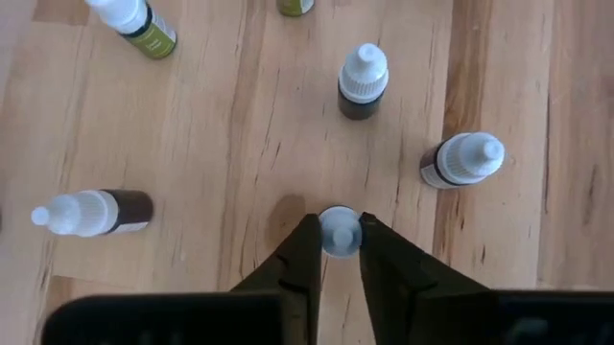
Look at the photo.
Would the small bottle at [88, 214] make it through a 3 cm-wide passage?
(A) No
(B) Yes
B
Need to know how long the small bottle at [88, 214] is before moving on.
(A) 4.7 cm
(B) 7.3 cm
A
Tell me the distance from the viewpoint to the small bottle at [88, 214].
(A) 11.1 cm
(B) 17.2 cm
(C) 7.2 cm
A
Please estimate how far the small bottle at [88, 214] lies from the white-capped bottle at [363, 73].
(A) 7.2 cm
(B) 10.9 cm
B
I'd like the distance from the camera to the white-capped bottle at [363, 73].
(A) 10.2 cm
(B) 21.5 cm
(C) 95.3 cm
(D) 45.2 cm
A
